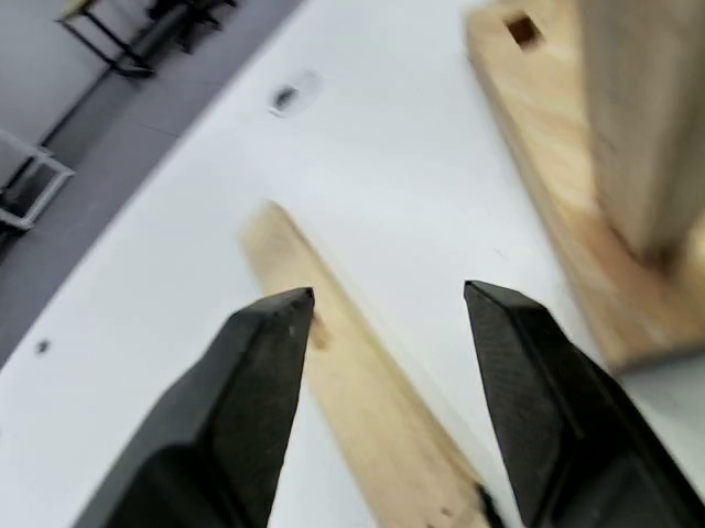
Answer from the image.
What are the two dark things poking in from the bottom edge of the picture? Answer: The gripper's fingers
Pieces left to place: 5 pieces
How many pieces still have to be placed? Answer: There are 5 pieces left to place.
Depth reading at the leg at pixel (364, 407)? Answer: Roughly 168 mm
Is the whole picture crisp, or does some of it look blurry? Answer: Much of it looks blurry and soft.
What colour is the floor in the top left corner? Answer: Grey
